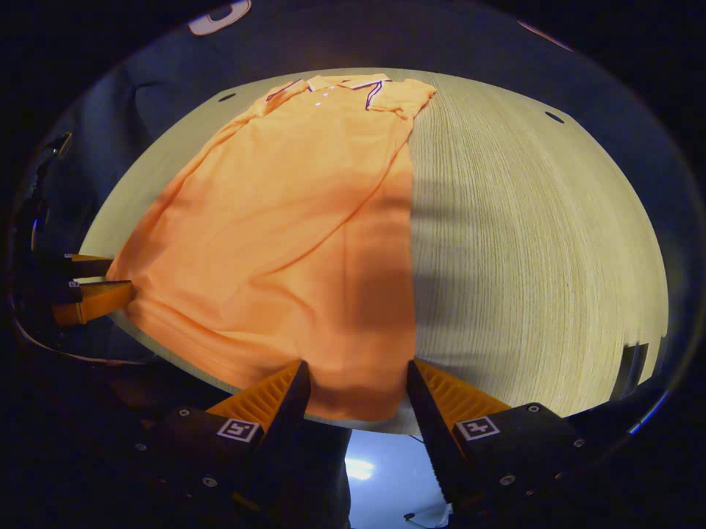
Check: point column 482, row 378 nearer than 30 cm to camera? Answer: yes
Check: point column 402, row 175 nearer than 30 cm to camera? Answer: yes
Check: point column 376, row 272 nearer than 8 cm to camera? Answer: no
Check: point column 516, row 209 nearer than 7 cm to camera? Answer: no
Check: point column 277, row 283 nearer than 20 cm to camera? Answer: yes
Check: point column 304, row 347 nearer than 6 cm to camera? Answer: no
